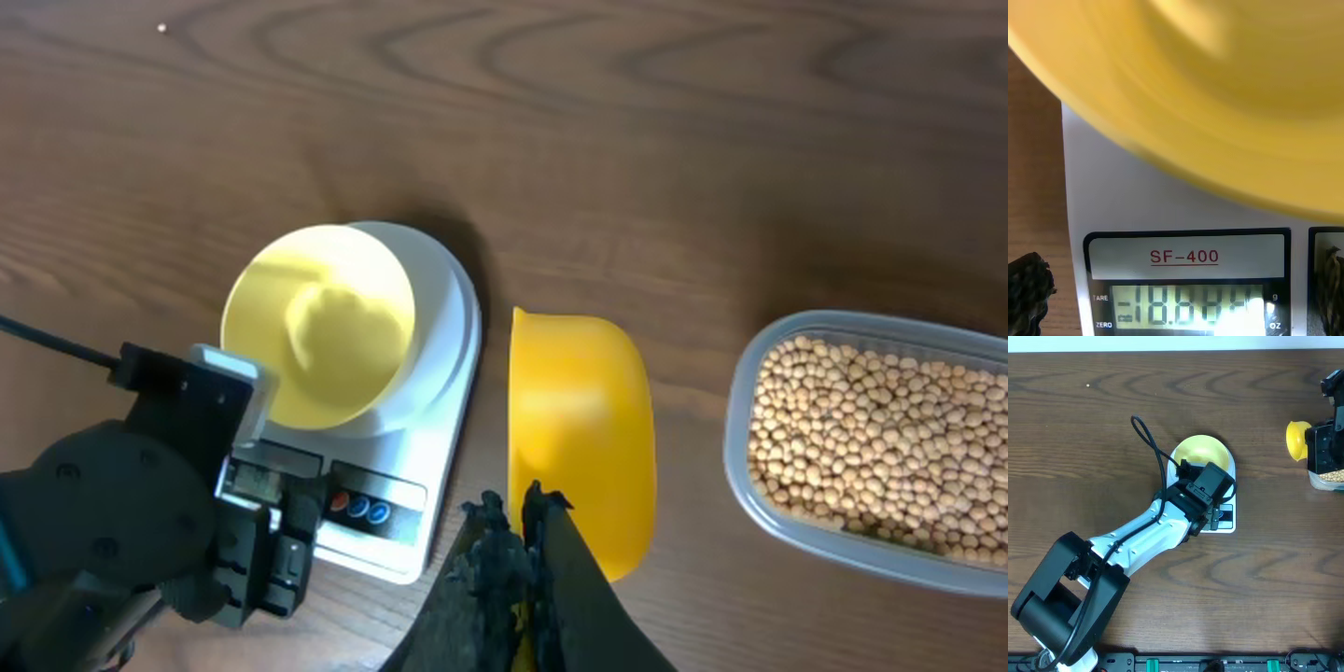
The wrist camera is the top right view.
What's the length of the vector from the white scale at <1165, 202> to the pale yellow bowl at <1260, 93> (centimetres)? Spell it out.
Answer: Four centimetres
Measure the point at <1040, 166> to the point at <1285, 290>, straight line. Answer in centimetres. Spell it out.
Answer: Eleven centimetres
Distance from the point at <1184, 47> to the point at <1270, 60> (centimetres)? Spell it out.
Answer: Two centimetres
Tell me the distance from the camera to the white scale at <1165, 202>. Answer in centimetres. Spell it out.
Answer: Ten centimetres
